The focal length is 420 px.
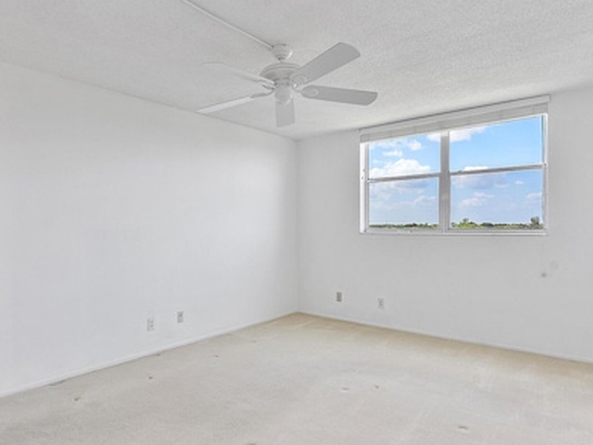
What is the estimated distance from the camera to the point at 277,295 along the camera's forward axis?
5800 millimetres

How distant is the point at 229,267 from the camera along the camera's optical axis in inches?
198

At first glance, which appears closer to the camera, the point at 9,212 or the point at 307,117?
the point at 9,212

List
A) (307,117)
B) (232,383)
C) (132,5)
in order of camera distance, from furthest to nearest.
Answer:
(307,117), (232,383), (132,5)

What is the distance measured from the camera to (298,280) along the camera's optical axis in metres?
6.16

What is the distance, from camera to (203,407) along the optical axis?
294 cm

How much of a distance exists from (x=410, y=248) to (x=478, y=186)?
40.1 inches

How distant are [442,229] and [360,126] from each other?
1605mm

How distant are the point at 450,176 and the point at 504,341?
1843 millimetres

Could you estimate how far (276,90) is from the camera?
2.93 metres

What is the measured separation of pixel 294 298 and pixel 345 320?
2.75 ft

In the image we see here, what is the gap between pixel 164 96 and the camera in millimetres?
3951

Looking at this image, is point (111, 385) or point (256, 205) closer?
point (111, 385)

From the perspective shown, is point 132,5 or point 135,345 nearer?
point 132,5

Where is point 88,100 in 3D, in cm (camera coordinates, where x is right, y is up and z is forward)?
(-188, 110, 357)

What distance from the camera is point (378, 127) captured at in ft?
17.5

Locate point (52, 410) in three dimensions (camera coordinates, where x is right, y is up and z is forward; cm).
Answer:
(-172, -133, 278)

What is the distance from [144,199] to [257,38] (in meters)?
2.08

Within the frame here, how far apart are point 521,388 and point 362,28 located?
117 inches

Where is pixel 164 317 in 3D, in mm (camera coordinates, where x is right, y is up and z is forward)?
(-1396, -987, 4240)

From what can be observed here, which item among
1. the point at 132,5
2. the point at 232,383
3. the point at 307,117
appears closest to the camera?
the point at 132,5

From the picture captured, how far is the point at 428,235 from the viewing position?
5070 mm

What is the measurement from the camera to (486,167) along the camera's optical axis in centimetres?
474
